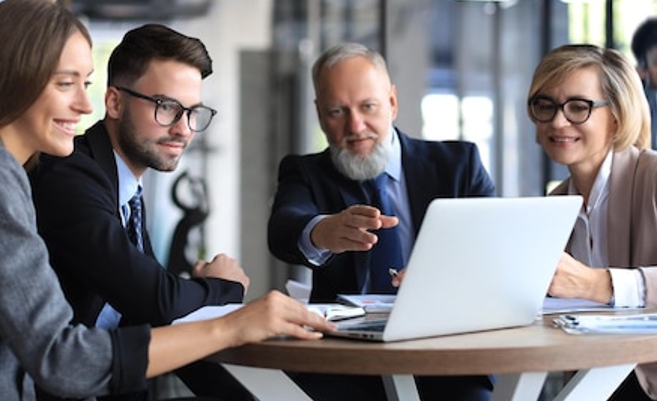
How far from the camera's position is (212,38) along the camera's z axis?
1123 cm

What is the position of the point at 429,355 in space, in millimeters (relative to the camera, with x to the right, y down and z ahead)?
(168, 258, 2097)

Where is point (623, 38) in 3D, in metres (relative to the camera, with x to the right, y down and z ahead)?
(1.53, -0.84, 6.50)

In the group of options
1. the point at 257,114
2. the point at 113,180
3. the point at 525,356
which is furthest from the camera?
the point at 257,114

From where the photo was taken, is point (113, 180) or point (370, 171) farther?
point (370, 171)

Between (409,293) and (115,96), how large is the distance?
1078 millimetres

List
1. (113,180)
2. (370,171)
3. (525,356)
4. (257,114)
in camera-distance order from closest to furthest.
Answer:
(525,356) → (113,180) → (370,171) → (257,114)

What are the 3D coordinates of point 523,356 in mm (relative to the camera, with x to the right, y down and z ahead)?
(330, 264, 2130)

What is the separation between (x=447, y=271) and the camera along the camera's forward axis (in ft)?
7.17

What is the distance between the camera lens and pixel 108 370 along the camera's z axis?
6.69ft

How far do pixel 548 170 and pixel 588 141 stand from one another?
15.6 feet

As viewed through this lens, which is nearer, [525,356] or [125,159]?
[525,356]

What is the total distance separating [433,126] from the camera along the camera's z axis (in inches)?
359

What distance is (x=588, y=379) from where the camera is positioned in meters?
2.34

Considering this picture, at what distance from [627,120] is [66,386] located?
1.66 metres

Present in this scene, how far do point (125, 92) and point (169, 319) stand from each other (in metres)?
0.69

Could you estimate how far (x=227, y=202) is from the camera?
404 inches

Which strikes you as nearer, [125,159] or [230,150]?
[125,159]

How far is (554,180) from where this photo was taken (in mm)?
7674

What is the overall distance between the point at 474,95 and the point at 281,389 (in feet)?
26.4

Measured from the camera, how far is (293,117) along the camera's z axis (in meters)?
10.0

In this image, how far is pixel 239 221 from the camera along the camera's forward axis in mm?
10202

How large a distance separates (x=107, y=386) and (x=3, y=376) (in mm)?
168
